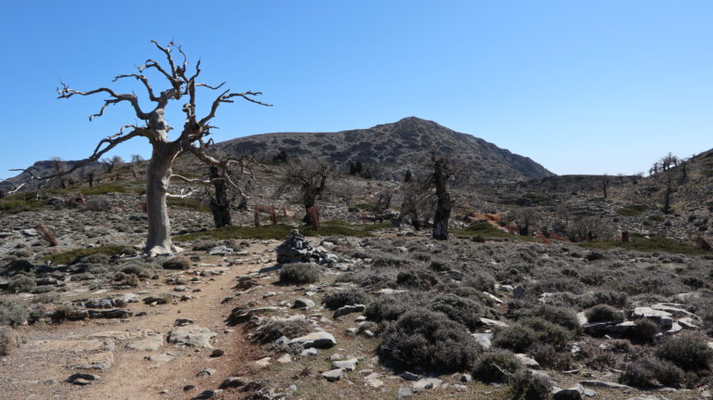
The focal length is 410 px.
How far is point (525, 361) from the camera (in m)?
6.020
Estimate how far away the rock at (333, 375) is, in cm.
595.3
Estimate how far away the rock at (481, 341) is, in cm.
694.1
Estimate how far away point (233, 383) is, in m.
6.004
